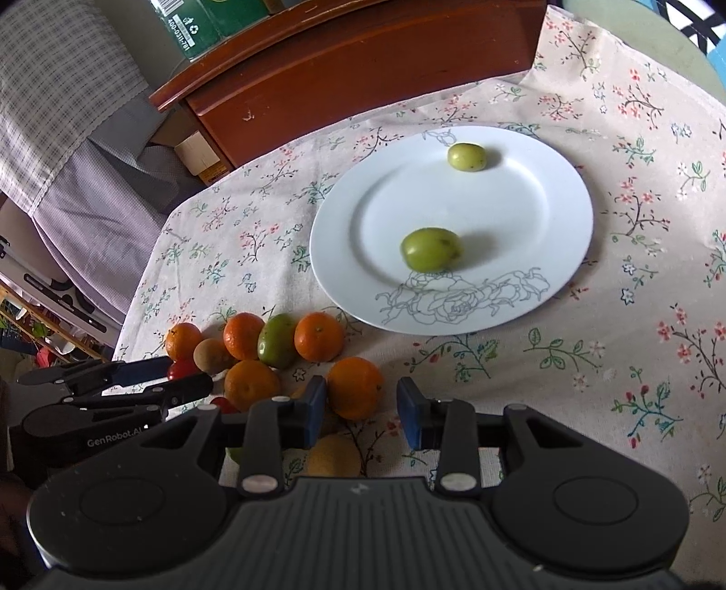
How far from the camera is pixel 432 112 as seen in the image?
1.045ft

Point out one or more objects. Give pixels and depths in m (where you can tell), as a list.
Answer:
- green carton (204,17)
- white plate (536,218): 0.195 m
- orange (355,386): 0.144 m

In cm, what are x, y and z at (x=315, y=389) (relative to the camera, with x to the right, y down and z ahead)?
(-1.6, 3.1, 12.5)

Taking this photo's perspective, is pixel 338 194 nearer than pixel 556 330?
No

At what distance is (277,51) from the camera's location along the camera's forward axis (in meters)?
0.27

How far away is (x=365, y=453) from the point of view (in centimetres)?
16.3

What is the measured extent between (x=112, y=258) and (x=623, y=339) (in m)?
0.74

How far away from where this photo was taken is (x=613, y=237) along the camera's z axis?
0.17 metres

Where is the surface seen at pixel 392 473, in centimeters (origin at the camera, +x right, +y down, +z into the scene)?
(1.7, 8.3, 15.2)

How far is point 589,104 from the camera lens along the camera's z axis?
23.1 cm

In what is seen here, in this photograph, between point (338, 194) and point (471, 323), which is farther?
point (338, 194)

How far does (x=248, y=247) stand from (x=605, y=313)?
0.968ft

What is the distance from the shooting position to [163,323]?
301mm

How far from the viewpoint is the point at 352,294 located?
0.21 meters

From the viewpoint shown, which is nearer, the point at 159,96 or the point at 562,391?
the point at 562,391

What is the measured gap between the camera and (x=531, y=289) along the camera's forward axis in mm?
163

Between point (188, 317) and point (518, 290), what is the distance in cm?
27.4
